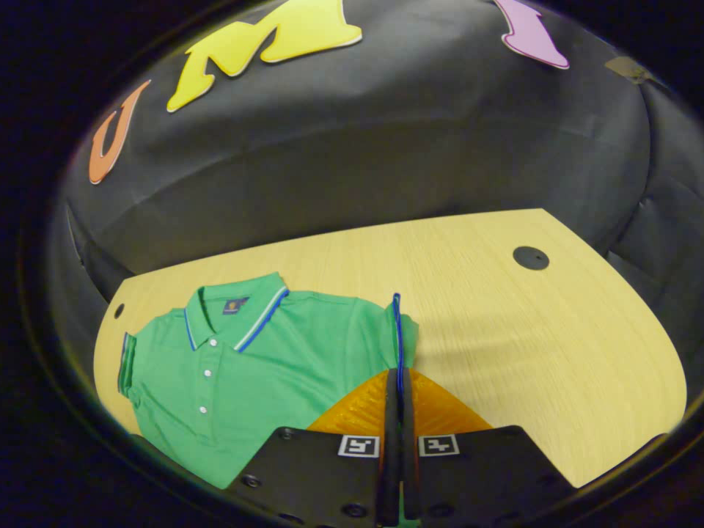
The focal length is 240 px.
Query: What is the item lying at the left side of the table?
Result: A polo shirt.
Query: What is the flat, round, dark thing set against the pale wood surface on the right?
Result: It looks like a round black cable-hole cover in the tabletop.
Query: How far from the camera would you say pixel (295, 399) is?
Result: It's about 0.171 m away.
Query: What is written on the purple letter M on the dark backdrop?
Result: The letter M is yellow, not purple.
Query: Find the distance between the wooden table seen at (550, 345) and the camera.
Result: 0.154 m from the camera.
